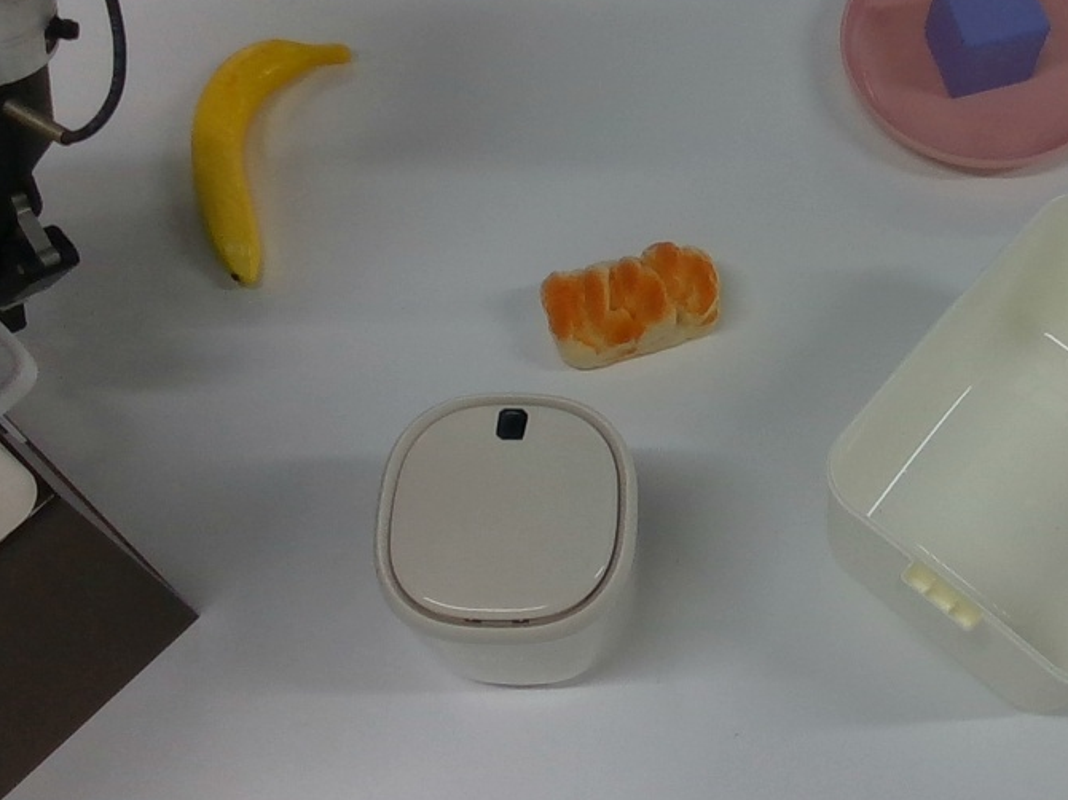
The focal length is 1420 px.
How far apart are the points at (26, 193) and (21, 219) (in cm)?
1.3
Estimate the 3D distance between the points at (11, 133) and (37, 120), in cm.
1.5
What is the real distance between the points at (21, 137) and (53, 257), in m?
0.061
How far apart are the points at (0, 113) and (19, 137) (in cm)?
1.6
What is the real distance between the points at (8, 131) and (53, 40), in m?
0.047
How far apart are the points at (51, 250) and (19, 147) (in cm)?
5.4
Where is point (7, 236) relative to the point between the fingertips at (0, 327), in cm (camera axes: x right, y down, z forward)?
4.3, -4.3, -7.7
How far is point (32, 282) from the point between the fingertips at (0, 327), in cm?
10.3
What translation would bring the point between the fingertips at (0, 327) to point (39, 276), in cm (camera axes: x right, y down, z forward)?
6.1, -2.4, -8.2
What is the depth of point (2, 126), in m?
0.652
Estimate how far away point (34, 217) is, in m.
0.691
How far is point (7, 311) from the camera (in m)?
0.749
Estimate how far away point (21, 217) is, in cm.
68.6
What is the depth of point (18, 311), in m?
0.755
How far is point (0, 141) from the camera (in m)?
0.656
